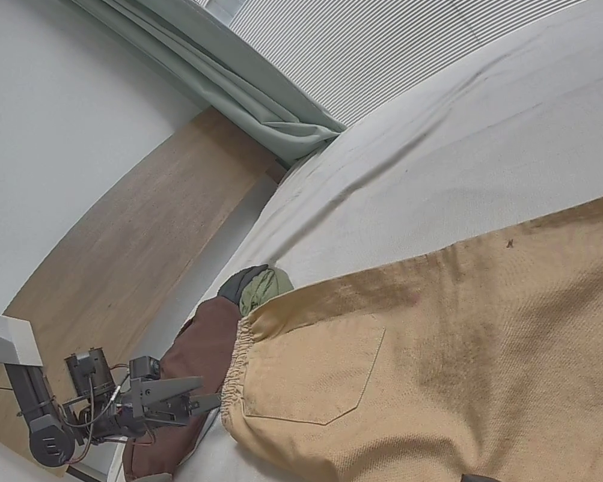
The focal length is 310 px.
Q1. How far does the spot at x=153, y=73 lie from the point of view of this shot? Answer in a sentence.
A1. The spot at x=153, y=73 is at a depth of 1336 millimetres.

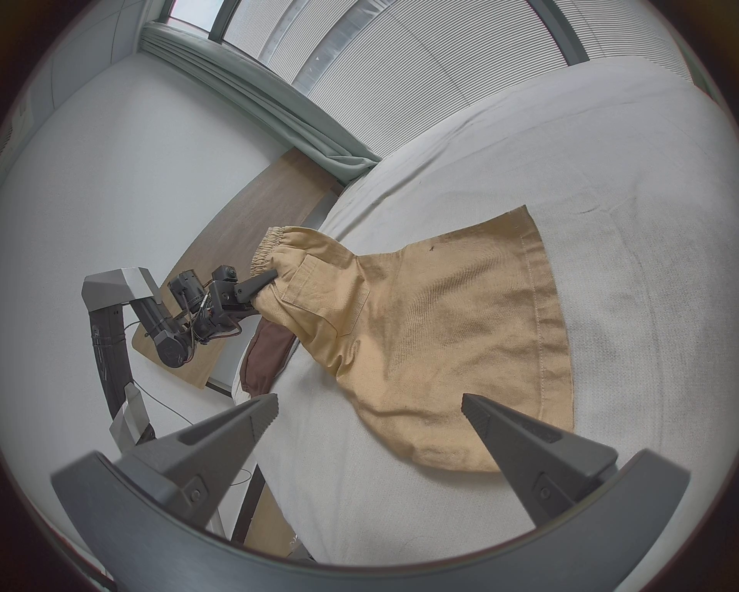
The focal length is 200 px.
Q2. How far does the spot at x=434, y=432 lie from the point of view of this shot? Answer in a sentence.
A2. The spot at x=434, y=432 is at a depth of 150 millimetres.

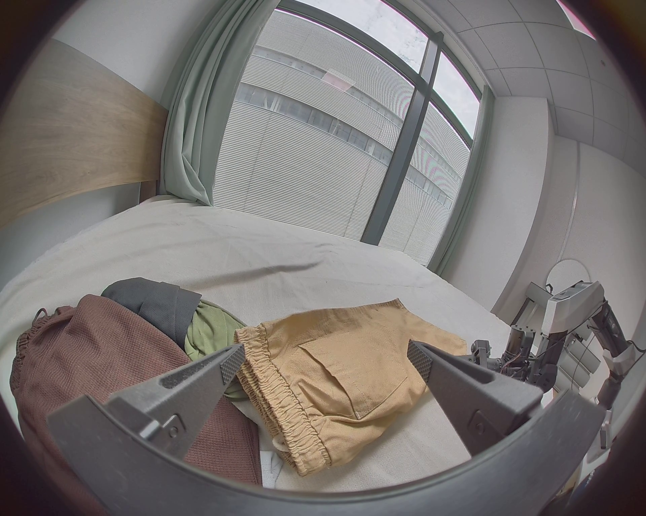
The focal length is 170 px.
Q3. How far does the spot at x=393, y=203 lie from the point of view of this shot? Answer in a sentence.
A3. The spot at x=393, y=203 is at a depth of 1385 millimetres.

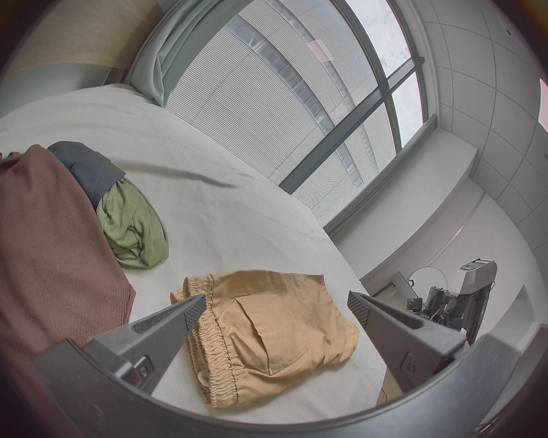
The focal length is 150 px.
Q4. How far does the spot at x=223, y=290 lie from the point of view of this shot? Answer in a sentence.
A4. The spot at x=223, y=290 is at a depth of 181 millimetres.

